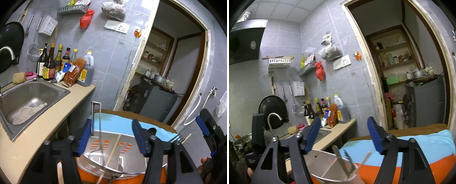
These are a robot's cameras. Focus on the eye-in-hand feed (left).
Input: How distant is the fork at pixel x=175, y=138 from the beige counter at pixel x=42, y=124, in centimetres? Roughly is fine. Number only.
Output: 64
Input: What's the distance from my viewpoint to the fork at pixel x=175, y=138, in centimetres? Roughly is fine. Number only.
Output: 37
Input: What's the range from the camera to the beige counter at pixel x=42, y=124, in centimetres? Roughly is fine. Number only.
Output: 22
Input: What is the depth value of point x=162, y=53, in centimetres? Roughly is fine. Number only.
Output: 160
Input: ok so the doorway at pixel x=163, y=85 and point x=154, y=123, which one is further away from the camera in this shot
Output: doorway at pixel x=163, y=85
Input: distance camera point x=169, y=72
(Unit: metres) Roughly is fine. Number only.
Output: 1.46
